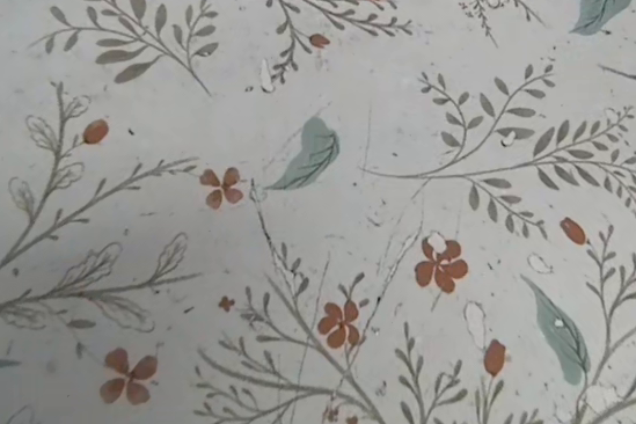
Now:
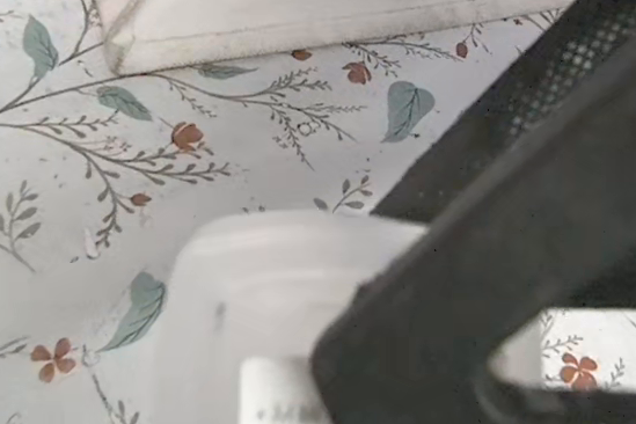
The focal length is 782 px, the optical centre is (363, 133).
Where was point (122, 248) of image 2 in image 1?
[297, 87]
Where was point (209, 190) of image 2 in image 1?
[388, 45]
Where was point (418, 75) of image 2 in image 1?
out of view
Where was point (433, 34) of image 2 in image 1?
out of view
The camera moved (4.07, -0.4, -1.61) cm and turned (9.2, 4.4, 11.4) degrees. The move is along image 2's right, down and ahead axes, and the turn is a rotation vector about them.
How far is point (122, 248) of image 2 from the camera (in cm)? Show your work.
Match in image 1: (297, 87)
Lens distortion: small, but non-square pixels can throw off triangulation
Depth by eye ≈ 25.4 cm
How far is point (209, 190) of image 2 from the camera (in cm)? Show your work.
Match in image 1: (388, 45)
Lens distortion: small
With the camera's turn undone = (388, 45) rotated by (-9.2, -4.4, -11.4) degrees = (323, 173)
Shift in x = 323 − 209 = 114 px
Pixels from centre = 323 − 363 = -40 px
Depth = (focal length × move right − pixels from centre × move ahead) / shift = (782 × 4.07 − (-40) × (-1.61)) / 114 = (3182.74 − 64.4) / 114 = 3118.34 / 114 = 27.4 cm
